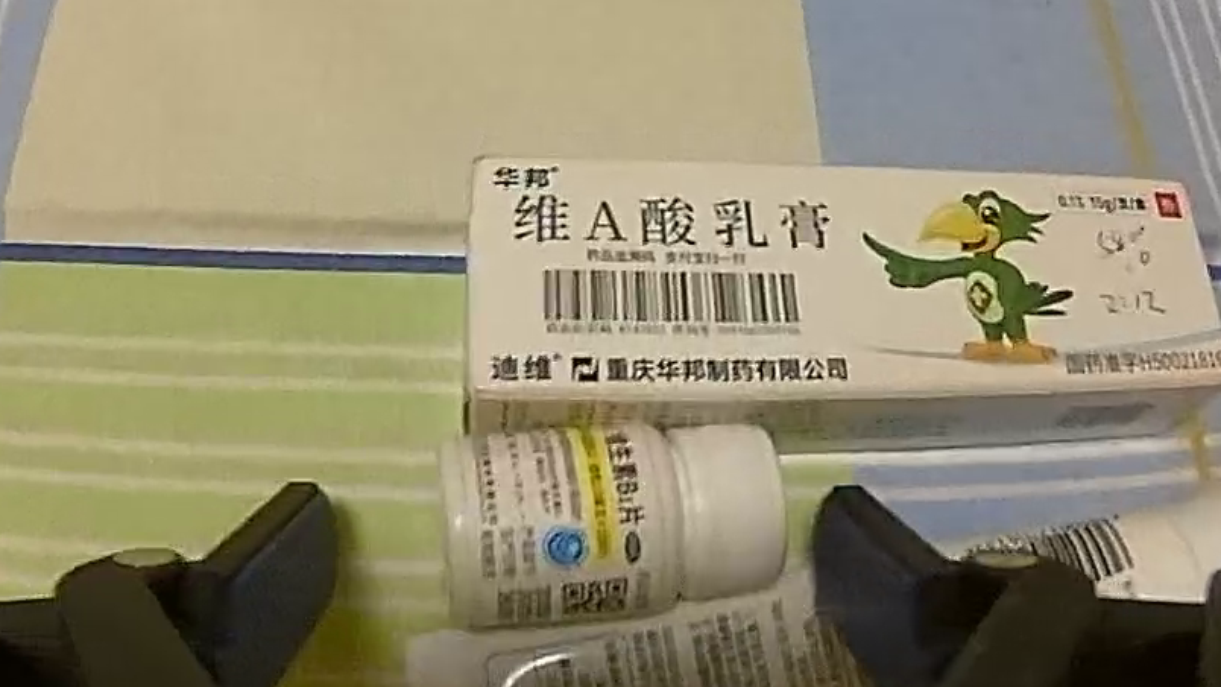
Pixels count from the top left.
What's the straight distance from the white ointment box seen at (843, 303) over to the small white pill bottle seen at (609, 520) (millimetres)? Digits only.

48

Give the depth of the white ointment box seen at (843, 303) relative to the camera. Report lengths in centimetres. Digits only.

16.6

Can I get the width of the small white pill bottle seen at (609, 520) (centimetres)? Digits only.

2.7

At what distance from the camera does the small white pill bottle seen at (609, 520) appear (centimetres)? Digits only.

14.8

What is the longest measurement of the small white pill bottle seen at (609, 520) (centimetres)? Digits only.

4.7

